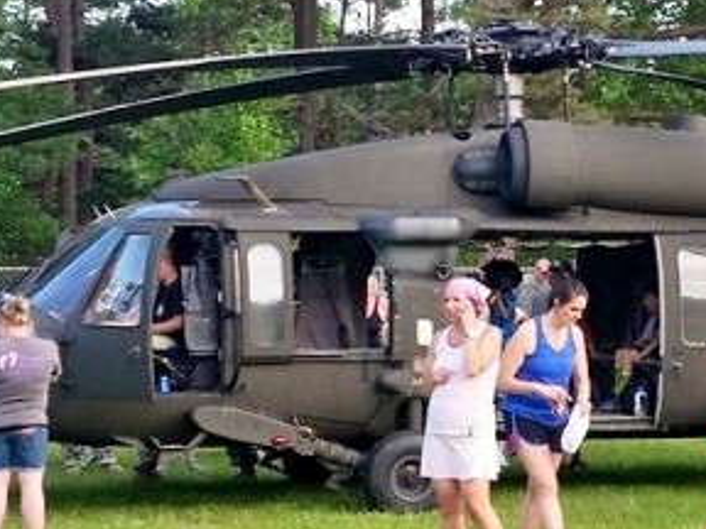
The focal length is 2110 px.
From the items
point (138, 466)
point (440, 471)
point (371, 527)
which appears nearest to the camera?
point (440, 471)

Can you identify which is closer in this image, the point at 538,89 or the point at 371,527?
the point at 371,527

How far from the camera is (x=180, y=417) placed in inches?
518

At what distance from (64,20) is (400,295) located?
2487 centimetres

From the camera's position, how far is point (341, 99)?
4046cm

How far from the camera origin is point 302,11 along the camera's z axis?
3780cm

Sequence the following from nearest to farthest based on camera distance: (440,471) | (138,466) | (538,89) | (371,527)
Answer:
(440,471), (371,527), (138,466), (538,89)

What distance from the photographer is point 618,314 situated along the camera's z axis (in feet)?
47.6

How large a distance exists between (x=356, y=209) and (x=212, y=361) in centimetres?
134

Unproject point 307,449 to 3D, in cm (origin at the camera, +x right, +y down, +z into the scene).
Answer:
(-28, 115, 1321)

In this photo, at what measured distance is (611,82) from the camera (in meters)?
31.3

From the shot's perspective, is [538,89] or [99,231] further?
[538,89]

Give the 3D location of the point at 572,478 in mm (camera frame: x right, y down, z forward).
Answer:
(1595, 1566, 15335)

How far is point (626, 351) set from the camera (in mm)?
14092

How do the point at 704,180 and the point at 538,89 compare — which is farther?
the point at 538,89

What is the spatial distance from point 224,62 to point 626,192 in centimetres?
309

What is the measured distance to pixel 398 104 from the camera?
121 feet

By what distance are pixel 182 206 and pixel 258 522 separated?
2153 mm

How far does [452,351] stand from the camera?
370 inches

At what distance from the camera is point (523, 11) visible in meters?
27.2

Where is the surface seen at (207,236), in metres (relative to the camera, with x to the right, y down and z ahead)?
(-0.90, -0.17, 13.40)

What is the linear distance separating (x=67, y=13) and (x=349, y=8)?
36.3ft

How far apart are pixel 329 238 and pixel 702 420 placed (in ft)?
9.21
